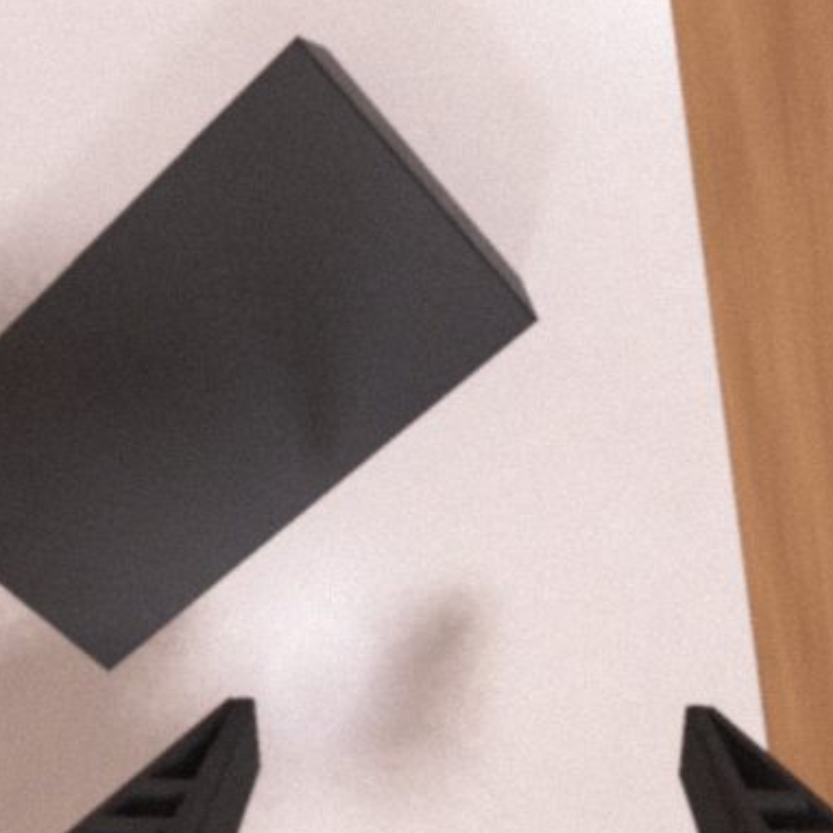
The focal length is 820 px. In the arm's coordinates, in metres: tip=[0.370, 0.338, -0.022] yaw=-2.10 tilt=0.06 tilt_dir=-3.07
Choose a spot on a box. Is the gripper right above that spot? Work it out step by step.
Box: pixel (210, 363)
Going straight down, the gripper lands at: (458, 501)
Error right in the picture ≈ -0.042 m
Error up in the picture ≈ 0.045 m
Picture right, in the arm's axes = (cos(yaw), sin(yaw)) = (cos(-2.10), sin(-2.10)) = (-0.505, -0.863)
Picture up, in the arm's axes = (-sin(yaw), cos(yaw)) = (0.863, -0.505)
Move = error right × picture right + error up × picture up = -0.042 × (-0.505, -0.863) + 0.045 × (0.863, -0.505) = (0.060, 0.014) m
Goal = tip + move = (0.370, 0.338) + (0.060, 0.014) = (0.430, 0.352) m
Distance to move = √(0.060² + 0.014²) = 0.062 m
Lined up (within 0.02 m)? 0.062 ≥ 0.02, so no
